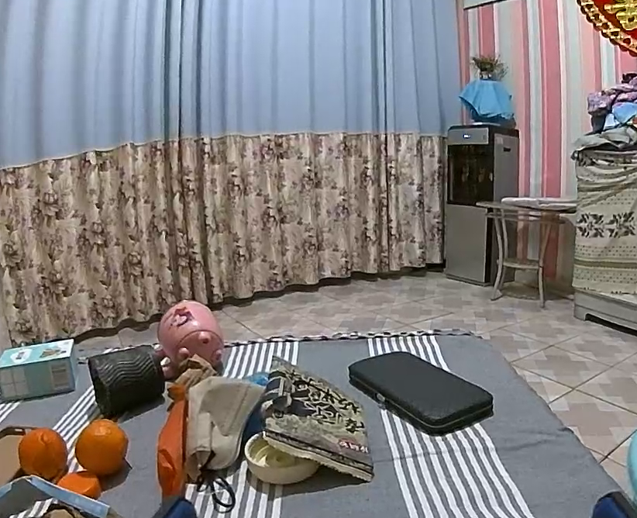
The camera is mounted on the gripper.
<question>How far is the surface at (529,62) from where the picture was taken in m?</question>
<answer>2.70</answer>
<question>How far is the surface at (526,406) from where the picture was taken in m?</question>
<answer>0.41</answer>
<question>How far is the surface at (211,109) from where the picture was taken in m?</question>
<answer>2.48</answer>
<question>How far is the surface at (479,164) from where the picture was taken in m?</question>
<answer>2.87</answer>
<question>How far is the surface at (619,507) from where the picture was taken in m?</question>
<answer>0.08</answer>
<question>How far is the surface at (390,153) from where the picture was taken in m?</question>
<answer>3.02</answer>
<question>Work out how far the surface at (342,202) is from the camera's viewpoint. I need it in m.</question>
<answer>2.95</answer>
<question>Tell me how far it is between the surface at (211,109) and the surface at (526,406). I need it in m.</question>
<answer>2.42</answer>
